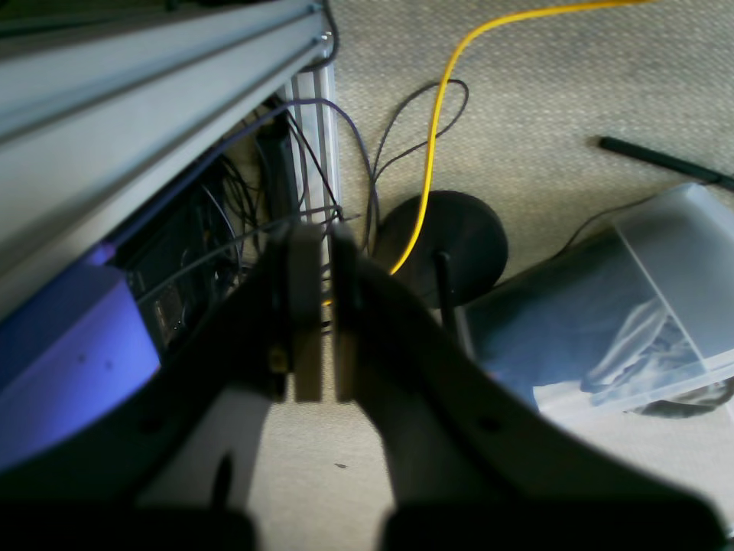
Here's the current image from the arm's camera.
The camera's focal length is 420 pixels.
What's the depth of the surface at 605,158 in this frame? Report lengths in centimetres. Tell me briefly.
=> 61.9cm.
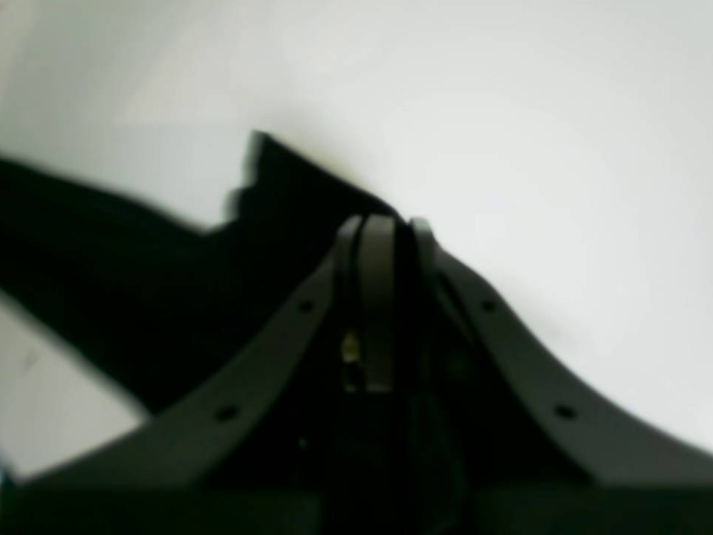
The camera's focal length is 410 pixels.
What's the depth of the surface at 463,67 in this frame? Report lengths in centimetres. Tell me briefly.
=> 22.2cm.
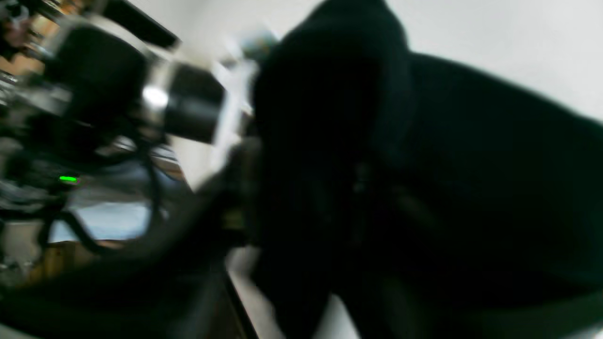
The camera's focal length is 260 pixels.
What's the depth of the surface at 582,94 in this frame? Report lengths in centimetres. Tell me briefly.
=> 17.0cm.
